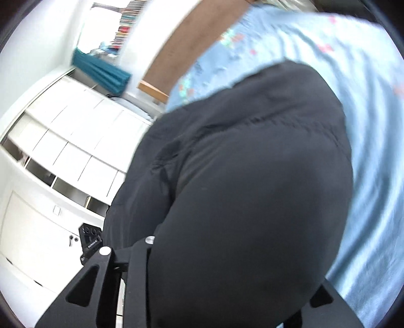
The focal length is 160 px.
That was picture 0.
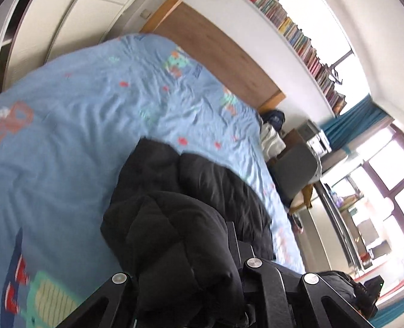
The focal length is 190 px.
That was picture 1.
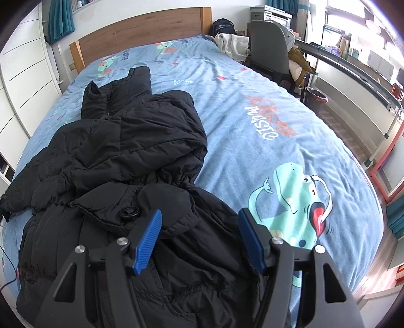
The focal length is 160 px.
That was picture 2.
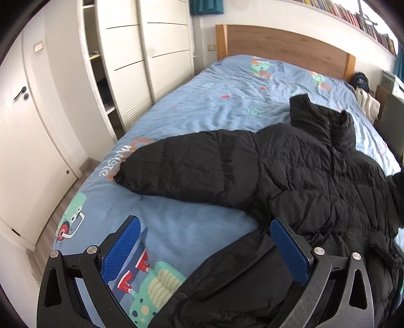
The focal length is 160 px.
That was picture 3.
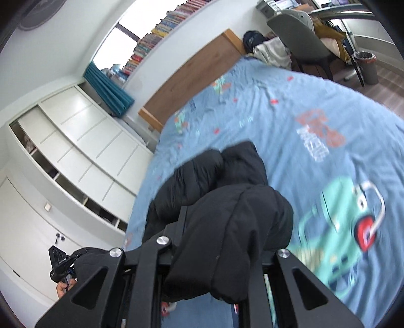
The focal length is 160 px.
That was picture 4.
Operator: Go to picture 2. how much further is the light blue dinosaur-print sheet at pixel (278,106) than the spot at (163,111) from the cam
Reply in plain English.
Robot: The extra depth of the light blue dinosaur-print sheet at pixel (278,106) over the spot at (163,111) is 0.15m.
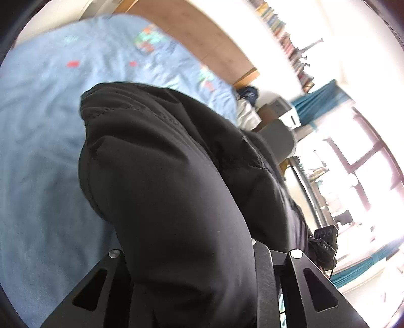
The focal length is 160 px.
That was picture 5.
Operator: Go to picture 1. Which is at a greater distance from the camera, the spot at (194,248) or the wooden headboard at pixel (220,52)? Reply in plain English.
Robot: Measured from the camera, the farther of the spot at (194,248) and the wooden headboard at pixel (220,52) is the wooden headboard at pixel (220,52).
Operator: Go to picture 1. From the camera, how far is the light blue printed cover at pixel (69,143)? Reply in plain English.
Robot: The camera sees the light blue printed cover at pixel (69,143) at a depth of 0.35m.
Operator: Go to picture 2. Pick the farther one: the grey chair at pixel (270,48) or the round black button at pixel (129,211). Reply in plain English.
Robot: Of the grey chair at pixel (270,48) and the round black button at pixel (129,211), the camera is farther from the grey chair.
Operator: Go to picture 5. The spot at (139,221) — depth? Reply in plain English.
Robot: Measured from the camera, the spot at (139,221) is 0.06m away.
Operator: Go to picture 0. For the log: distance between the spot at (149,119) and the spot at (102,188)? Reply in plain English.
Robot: A straight line from the spot at (149,119) to the spot at (102,188) would be 1.02m long.
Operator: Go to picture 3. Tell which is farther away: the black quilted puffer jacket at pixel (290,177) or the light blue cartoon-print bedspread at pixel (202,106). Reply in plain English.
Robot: Of the black quilted puffer jacket at pixel (290,177) and the light blue cartoon-print bedspread at pixel (202,106), the one sitting further away is the light blue cartoon-print bedspread.
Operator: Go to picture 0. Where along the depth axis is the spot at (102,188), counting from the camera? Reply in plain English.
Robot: The z-distance from the camera to the spot at (102,188) is 1.12m.
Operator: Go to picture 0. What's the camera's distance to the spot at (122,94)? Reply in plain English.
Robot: The camera sees the spot at (122,94) at a depth of 1.63m.
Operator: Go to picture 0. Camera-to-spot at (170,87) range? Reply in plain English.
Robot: The range from the camera to the spot at (170,87) is 1.48m.
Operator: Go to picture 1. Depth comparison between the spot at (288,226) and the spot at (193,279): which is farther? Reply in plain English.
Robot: Of the spot at (288,226) and the spot at (193,279), the more remote from the camera is the spot at (288,226).
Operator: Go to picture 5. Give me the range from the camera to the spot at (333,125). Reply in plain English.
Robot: From the lens, the spot at (333,125) is about 1.67m away.
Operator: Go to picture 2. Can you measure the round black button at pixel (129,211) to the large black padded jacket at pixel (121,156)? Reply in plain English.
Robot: The distance from the round black button at pixel (129,211) to the large black padded jacket at pixel (121,156) is 0.10m.
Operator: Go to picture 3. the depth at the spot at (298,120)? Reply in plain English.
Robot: The spot at (298,120) lies at roughly 0.43m from the camera.
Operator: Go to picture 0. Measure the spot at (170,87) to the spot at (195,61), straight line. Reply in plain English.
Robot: Straight-line distance, the spot at (170,87) to the spot at (195,61): 0.40m.
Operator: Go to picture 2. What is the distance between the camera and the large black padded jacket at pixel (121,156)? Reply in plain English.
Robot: Looking through the camera, the large black padded jacket at pixel (121,156) is about 0.23m away.
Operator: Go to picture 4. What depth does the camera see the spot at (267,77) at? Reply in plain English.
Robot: The spot at (267,77) sits 0.85m from the camera.
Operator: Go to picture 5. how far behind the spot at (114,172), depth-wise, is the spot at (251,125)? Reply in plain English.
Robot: Along the optical axis, the spot at (251,125) is offset behind the spot at (114,172) by 1.46m.
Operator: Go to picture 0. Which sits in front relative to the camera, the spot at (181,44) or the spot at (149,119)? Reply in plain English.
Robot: Of the spot at (149,119) and the spot at (181,44), the one nearer the lens is the spot at (181,44).
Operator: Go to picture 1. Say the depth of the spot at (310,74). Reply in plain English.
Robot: The spot at (310,74) sits 1.62m from the camera.
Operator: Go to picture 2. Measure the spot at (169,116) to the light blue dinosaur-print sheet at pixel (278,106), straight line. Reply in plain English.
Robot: The direct distance between the spot at (169,116) and the light blue dinosaur-print sheet at pixel (278,106) works out to 0.36m.
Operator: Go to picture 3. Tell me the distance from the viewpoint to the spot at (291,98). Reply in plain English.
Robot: The spot at (291,98) has a depth from the camera of 0.48m.
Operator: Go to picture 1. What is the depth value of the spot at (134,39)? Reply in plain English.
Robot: The spot at (134,39) lies at roughly 1.05m from the camera.
